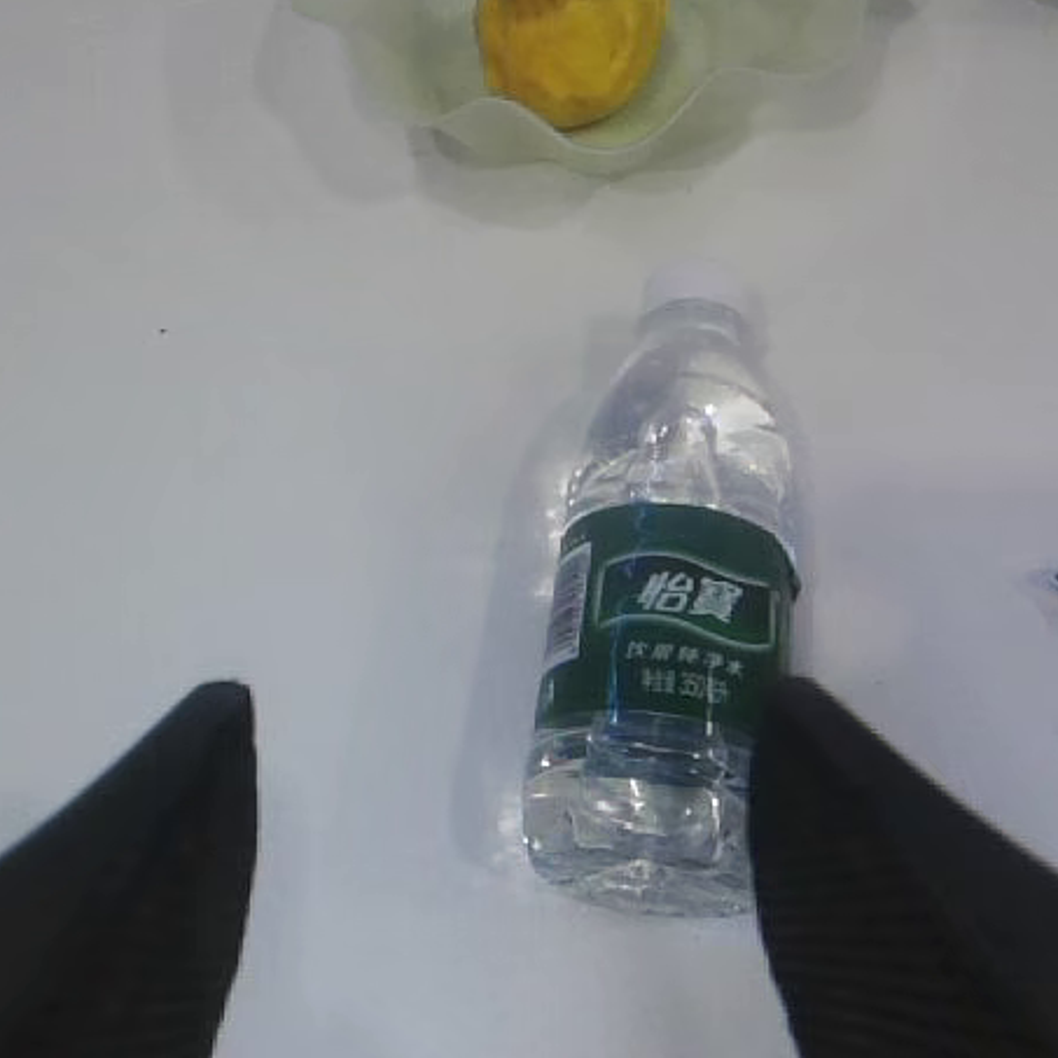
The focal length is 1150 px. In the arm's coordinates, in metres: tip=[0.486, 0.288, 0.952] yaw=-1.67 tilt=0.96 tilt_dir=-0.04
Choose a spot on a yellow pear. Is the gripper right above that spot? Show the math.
Yellow pear: pixel (573, 22)
Going straight down, the gripper lands at: (563, 1023)
Gap right in the picture: about 0.016 m
Gap up in the picture: about 0.298 m
Picture right, in the arm's axes = (cos(yaw), sin(yaw)) = (cos(-1.67), sin(-1.67)) = (-0.099, -0.995)
Picture up, in the arm's axes = (-sin(yaw), cos(yaw)) = (0.995, -0.099)
Move = gap right * picture right + gap up * picture up = 0.016 * (-0.099, -0.995) + 0.298 * (0.995, -0.099) = (0.295, -0.045) m
Goal = tip + move = (0.486, 0.288) + (0.295, -0.045) = (0.781, 0.243) m
Length of the move = sqrt(0.295^2 + (-0.045)^2) = 0.298 m
Lined up (within 0.02 m)? 0.298 >= 0.02, so no
